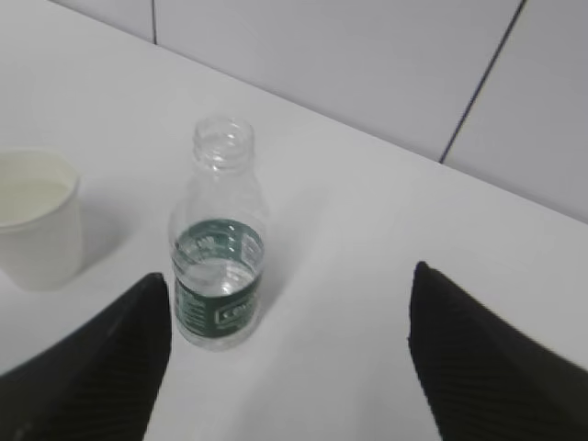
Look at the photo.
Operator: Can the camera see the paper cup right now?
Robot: Yes
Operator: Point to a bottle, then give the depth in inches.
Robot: (219,251), 10.1in
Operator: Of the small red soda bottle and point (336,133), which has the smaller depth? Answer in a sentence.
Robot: I'd need a view that shows the small red soda bottle, and this one doesn't.
